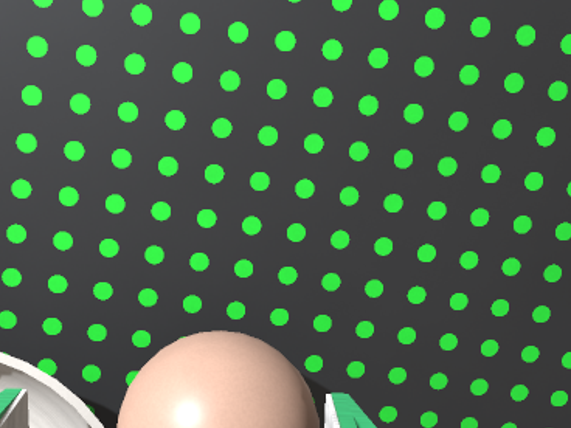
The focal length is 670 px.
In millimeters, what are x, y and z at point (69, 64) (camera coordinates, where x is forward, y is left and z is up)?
(188, 62, 43)

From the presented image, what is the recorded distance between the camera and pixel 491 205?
0.212 meters

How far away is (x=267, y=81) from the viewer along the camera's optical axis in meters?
0.195

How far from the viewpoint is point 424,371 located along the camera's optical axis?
22.2 centimetres

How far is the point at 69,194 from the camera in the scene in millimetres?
196

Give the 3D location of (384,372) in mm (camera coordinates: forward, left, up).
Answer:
(220, -32, -52)

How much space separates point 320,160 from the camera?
202 millimetres

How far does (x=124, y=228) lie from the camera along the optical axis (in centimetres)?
20.0

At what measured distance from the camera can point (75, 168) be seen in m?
0.195

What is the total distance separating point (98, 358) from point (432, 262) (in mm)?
110

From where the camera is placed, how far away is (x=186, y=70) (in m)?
0.192

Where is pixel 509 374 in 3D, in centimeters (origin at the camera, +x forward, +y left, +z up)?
(22.6, -7.3, -5.3)

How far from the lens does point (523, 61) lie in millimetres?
203
